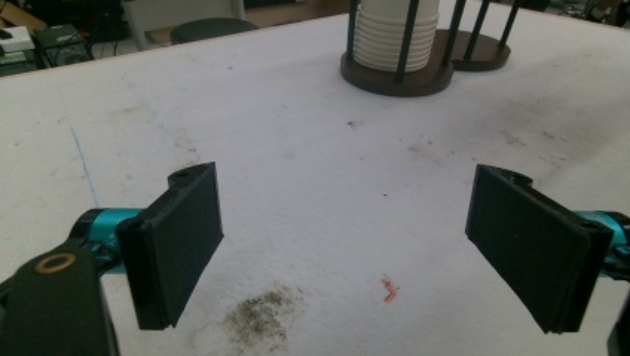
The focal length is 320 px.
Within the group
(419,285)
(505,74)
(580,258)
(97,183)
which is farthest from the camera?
(505,74)

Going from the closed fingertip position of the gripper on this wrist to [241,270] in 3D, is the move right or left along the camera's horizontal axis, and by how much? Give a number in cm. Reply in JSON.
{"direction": "left", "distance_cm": 4.3}

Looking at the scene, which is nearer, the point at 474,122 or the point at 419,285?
the point at 419,285

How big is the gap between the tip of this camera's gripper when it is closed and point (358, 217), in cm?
6.1

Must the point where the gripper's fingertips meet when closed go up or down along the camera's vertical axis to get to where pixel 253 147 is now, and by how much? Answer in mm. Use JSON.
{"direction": "up", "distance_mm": 28}

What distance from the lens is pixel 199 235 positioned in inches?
3.22

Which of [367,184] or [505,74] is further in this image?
[505,74]

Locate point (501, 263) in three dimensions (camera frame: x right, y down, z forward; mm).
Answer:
(49, 23, 85)

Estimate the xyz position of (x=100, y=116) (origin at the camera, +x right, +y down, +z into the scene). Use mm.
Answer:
(-166, -48, 248)

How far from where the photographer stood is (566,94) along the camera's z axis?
294mm

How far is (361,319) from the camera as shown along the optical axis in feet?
0.422

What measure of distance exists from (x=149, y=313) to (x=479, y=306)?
12.6cm

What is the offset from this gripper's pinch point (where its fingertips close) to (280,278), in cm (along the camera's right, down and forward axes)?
(-2.5, 3.7, 2.9)

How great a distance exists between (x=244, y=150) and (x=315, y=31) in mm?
278

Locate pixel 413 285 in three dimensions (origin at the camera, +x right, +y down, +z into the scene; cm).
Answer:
(4.3, 4.7, 14.1)

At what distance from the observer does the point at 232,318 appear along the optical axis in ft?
0.421

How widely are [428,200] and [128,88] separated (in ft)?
0.886

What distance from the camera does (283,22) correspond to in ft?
8.191

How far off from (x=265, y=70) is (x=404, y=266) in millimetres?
246

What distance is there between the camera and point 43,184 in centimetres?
18.7

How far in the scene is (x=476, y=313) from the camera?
0.429 feet

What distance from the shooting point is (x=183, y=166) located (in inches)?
7.96

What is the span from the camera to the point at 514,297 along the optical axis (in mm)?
137

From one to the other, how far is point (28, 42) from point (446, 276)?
1.532 m

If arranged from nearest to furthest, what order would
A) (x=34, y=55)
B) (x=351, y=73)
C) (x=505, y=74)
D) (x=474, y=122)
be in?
(x=474, y=122) → (x=351, y=73) → (x=505, y=74) → (x=34, y=55)

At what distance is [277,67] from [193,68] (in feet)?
0.273

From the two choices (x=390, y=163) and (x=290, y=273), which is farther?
(x=390, y=163)
